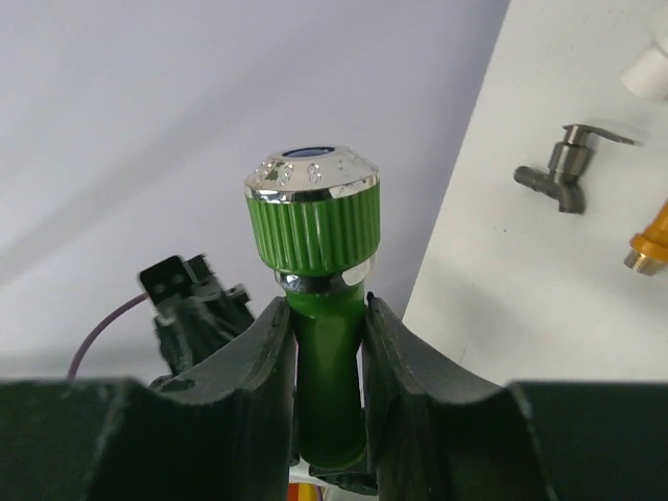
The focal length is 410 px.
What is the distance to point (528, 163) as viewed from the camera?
0.46 m

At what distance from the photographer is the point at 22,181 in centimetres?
62.8

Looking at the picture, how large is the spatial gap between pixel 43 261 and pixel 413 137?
2.161 feet

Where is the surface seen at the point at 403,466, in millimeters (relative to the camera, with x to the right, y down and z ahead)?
(11, 33, 64)

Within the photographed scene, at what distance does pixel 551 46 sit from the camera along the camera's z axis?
462 millimetres

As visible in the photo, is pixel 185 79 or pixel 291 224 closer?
pixel 291 224

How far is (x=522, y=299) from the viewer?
1.381 feet

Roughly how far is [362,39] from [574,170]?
423mm

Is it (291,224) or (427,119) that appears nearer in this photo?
(291,224)

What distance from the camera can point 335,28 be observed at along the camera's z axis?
635 millimetres

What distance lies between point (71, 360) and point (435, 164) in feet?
2.45

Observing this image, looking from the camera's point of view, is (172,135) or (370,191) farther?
(172,135)

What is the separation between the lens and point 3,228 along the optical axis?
2.117ft

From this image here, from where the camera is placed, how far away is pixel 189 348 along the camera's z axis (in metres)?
0.23

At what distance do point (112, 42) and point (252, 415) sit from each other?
0.70 meters

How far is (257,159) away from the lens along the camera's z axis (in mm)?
676

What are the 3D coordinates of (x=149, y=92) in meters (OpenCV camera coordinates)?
(-0.284, -0.251, 0.620)

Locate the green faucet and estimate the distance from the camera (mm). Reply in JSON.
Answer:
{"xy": [313, 209], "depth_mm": 103}
